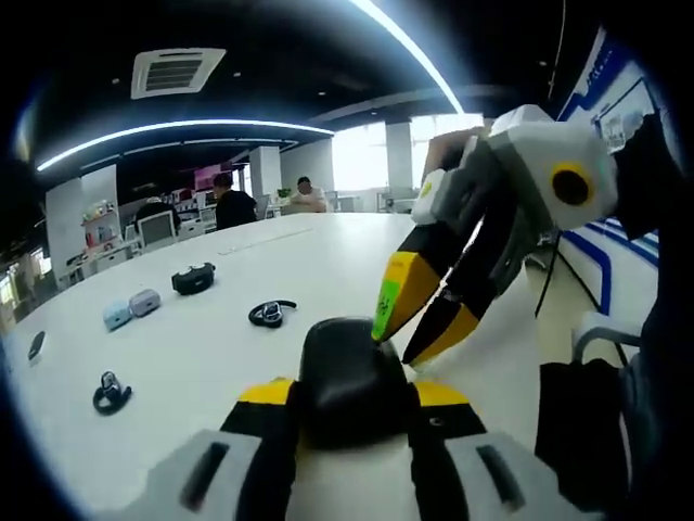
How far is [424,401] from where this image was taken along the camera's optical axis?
0.08 metres

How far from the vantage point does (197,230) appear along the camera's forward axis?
8.129 feet

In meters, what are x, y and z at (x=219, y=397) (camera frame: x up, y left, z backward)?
(-0.079, 0.084, -0.112)

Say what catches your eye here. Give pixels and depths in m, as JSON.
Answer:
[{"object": "rounded black earbud case", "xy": [349, 364], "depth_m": 0.101}, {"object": "white table", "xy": [325, 261], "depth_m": 0.370}]

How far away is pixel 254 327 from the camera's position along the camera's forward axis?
0.631ft

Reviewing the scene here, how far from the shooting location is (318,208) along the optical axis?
329.4 centimetres

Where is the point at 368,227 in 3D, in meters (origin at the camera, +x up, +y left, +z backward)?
(0.135, -0.045, -0.656)

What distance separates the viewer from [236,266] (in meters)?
0.38

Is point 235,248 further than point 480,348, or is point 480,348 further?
point 235,248

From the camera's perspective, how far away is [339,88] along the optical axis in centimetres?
287.7

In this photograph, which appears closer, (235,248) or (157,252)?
(235,248)

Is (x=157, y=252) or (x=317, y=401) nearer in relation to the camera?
(x=317, y=401)

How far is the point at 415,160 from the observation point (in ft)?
13.77

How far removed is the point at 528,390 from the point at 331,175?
601.2 cm

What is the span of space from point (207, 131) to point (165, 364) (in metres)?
5.18

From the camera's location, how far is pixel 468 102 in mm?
2886

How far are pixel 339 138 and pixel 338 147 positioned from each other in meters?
0.24

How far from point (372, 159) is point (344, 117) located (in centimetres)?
119.2
